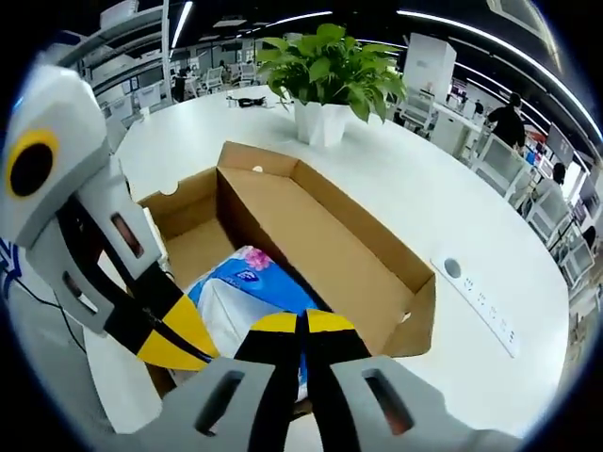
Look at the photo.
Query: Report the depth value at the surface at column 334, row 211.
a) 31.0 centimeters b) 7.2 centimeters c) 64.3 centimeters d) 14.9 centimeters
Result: a) 31.0 centimeters
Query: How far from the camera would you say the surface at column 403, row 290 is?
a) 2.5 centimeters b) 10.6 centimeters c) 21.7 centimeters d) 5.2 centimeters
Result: c) 21.7 centimeters
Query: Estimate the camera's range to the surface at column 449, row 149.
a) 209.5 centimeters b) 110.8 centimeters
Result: a) 209.5 centimeters
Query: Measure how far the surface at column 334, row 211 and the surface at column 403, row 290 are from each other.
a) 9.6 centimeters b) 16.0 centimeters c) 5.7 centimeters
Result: b) 16.0 centimeters
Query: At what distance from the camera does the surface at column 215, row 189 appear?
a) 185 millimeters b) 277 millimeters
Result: b) 277 millimeters
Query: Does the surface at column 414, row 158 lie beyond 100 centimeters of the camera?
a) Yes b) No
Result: b) No
